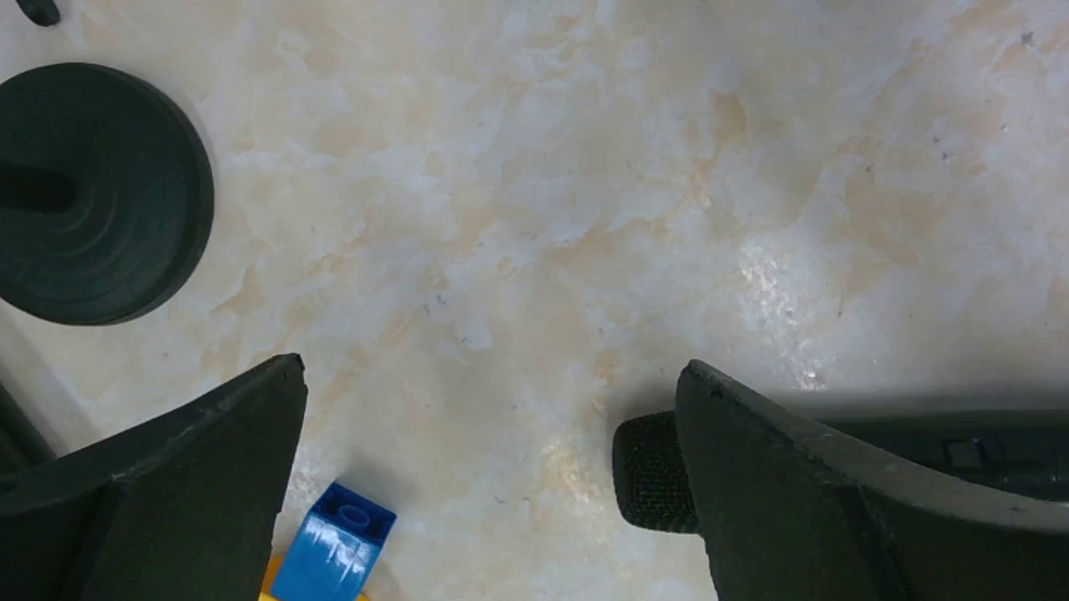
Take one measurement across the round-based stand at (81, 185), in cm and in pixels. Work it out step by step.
True span ≈ 10.7 cm
Endpoints: (81, 64), (81, 324)
Span in the image = 324 − 64 = 260 px
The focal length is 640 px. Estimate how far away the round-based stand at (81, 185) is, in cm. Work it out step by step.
Distance = focal length × true span / span in the image = 640 × 10.7 / 260 = 26.3 cm
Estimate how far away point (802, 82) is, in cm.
25.5
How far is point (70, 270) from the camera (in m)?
0.259
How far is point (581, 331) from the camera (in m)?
0.266
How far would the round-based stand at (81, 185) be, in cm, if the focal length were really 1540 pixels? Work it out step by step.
Distance = focal length × true span / span in the image = 1540 × 10.7 / 260 = 63.4 cm
